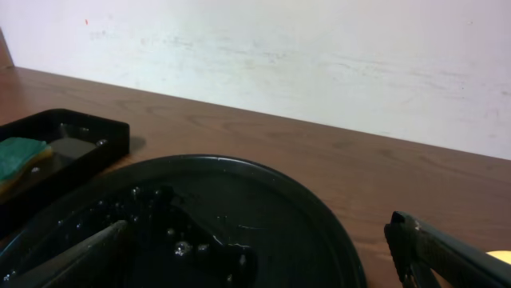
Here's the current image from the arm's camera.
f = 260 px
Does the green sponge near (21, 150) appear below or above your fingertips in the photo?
above
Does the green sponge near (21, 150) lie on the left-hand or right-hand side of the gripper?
left
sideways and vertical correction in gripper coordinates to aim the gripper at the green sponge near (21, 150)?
0.34 meters to the left, 0.10 meters down
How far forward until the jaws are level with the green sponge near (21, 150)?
approx. 0.27 meters
